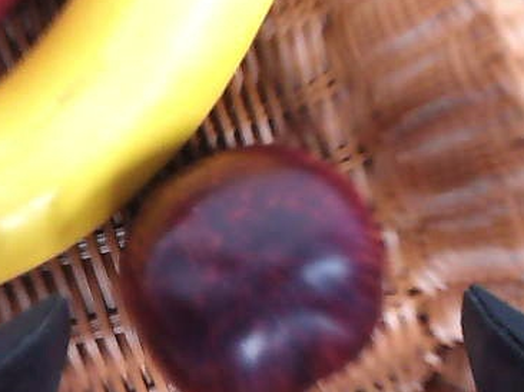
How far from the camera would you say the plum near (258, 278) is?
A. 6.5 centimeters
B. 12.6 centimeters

B

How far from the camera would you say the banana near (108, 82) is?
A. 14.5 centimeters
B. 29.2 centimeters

A

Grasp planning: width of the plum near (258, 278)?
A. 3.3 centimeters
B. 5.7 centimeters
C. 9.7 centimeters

B

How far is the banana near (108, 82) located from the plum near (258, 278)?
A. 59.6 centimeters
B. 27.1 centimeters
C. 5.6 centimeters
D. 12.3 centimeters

C

